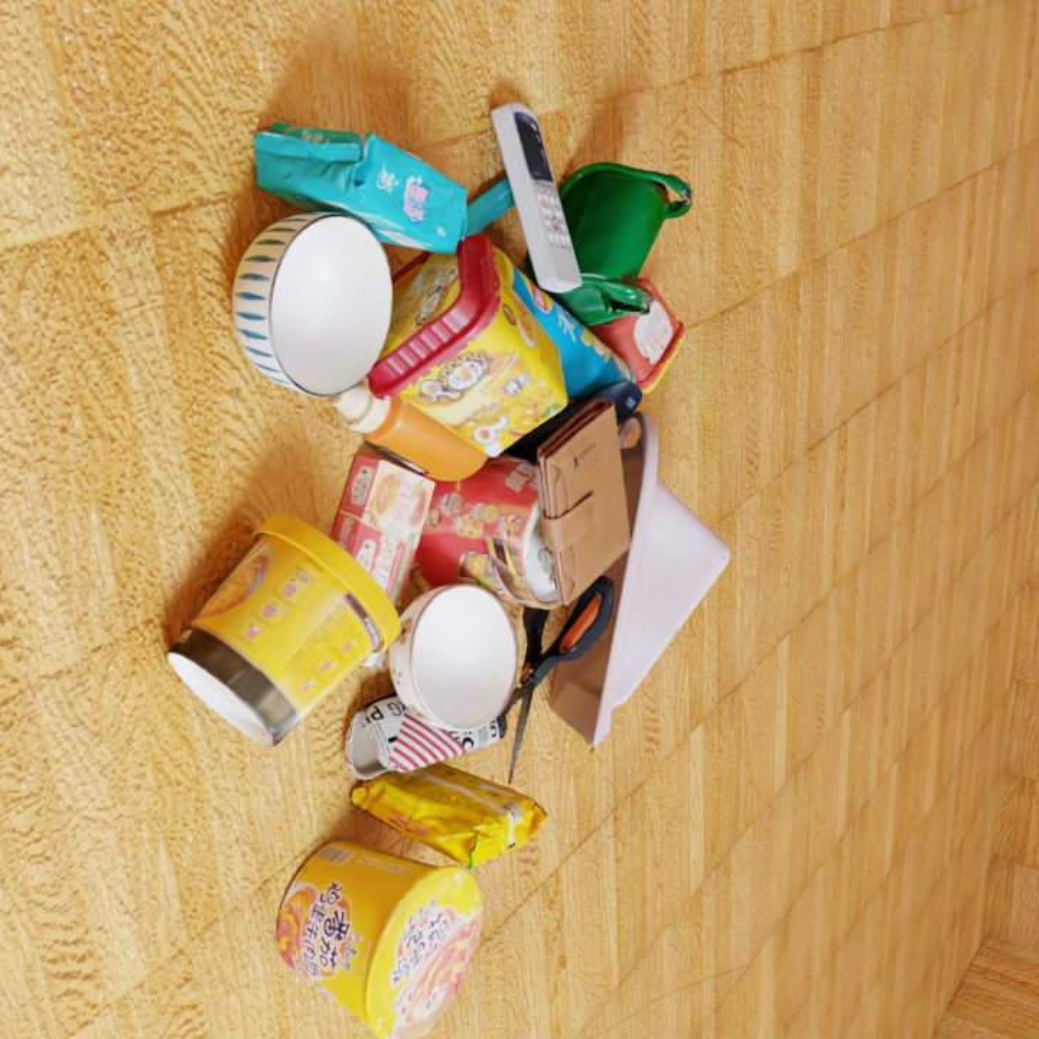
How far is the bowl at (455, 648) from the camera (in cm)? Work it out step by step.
Edge pixels: (454, 583), (454, 731)
Real size ≈ 11.5 cm
Size in pixels = 731 − 583 = 148 px
Focal length ≈ 1320 px
Depth = focal length × real size ÷ size in pixels = 1320 × 11.5 ÷ 148 = 102.6 cm
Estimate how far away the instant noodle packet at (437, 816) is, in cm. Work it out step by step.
Edge pixels: (352, 791), (546, 817)
Real size ≈ 15.8 cm
Size in pixels = √((546 − 352)² + (817 − 791)²) = 196 px
Depth = focal length × real size ÷ size in pixels = 1320 × 15.8 ÷ 196 = 106.4 cm
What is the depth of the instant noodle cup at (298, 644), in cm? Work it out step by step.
Edge pixels: (206, 706), (354, 558)
Real size ≈ 13.8 cm
Size in pixels = √((354 − 206)² + (706 − 558)²) = 209 px
Depth = focal length × real size ÷ size in pixels = 1320 × 13.8 ÷ 209 = 87.2 cm
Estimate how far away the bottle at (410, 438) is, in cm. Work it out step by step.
Edge pixels: (338, 394), (475, 472)
Real size ≈ 11.7 cm
Size in pixels = √((475 − 338)² + (472 − 394)²) = 158 px
Depth = focal length × real size ÷ size in pixels = 1320 × 11.7 ÷ 158 = 97.7 cm
